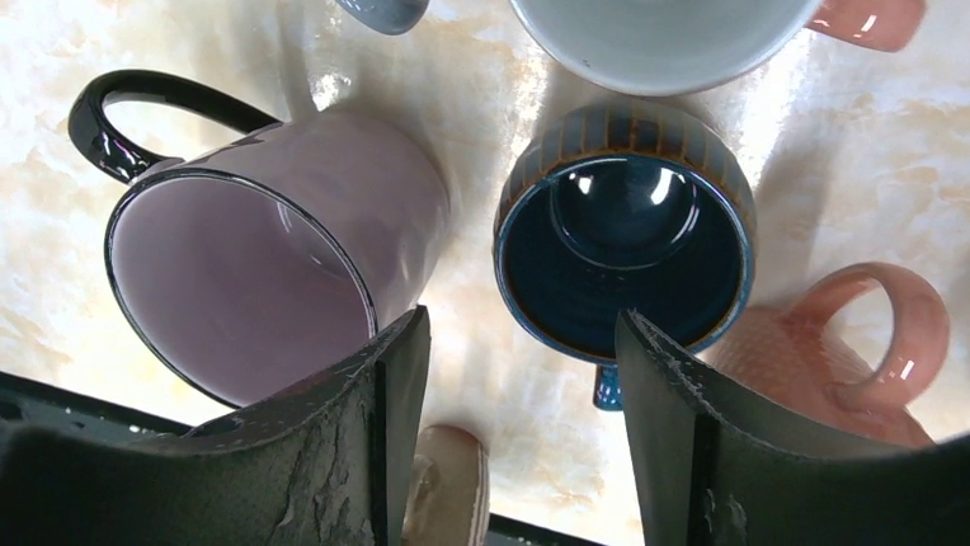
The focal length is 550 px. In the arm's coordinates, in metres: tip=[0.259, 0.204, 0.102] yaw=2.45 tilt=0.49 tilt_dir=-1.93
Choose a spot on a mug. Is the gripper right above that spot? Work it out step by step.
Mug: at (273, 240)
Spot straight below the gripper: (557, 225)
Gap right in the picture ~ -0.115 m
Gap up in the picture ~ -0.011 m
Picture right, in the arm's axes = (cos(yaw), sin(yaw)) = (cos(2.45), sin(2.45)) = (-0.770, 0.638)
Picture up, in the arm's axes = (-sin(yaw), cos(yaw)) = (-0.638, -0.770)
Move = gap right * picture right + gap up * picture up = -0.115 * (-0.770, 0.638) + (-0.011) * (-0.638, -0.770) = (0.096, -0.065) m
Target = tip + move = (0.259, 0.204) + (0.096, -0.065) = (0.355, 0.139) m
Length of the move = sqrt(0.096**2 + (-0.065)**2) = 0.116 m
Lined up (within 0.02 m)? 0.116 >= 0.02, so no
